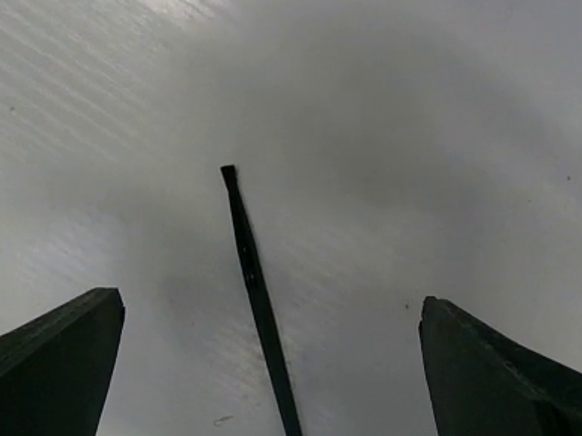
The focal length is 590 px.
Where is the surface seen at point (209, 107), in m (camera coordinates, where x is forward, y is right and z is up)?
(0.173, -0.024, 0.032)

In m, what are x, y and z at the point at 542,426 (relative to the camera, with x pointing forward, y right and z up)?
(0.076, 0.033, -0.027)

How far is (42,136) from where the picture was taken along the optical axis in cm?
17.1

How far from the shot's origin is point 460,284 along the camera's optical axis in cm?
19.4

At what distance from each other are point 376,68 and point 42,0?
0.310ft

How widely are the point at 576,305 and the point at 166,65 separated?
0.15 metres

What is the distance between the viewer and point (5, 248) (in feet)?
0.59

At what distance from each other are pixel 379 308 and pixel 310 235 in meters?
0.04

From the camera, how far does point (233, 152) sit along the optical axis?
0.18m

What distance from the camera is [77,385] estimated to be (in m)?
0.12

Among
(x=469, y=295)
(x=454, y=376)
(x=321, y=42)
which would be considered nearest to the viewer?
(x=454, y=376)

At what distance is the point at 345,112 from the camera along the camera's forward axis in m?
0.18

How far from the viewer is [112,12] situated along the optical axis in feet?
0.54

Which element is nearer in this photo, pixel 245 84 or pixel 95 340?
pixel 95 340

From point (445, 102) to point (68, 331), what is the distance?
0.12 metres

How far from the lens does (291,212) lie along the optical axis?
7.21 inches

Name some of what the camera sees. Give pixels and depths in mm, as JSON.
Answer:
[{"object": "stick", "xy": [275, 372], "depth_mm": 196}]

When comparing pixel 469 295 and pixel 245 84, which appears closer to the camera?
pixel 245 84
